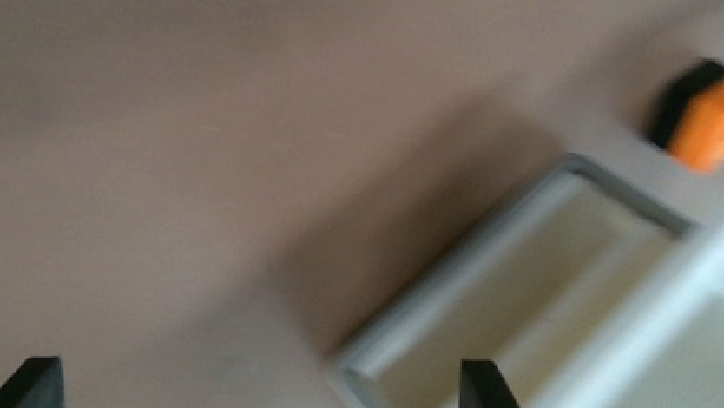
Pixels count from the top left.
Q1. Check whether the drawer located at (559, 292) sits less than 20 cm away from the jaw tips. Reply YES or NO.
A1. NO

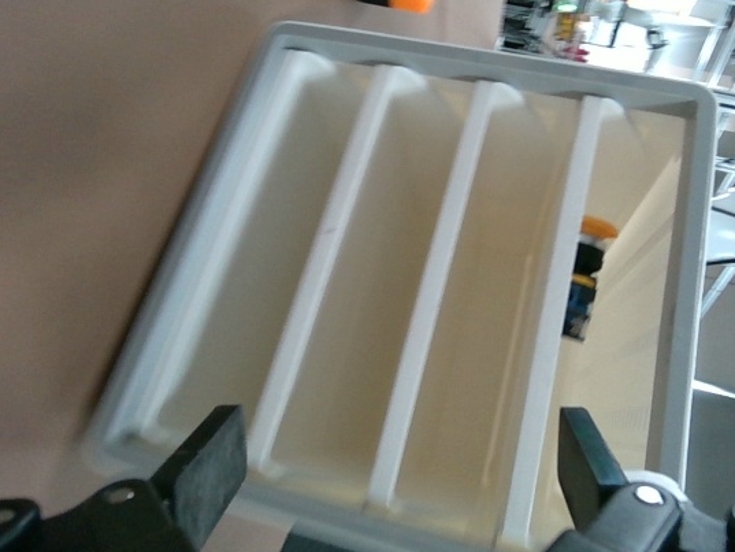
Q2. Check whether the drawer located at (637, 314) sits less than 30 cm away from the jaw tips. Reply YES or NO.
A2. YES

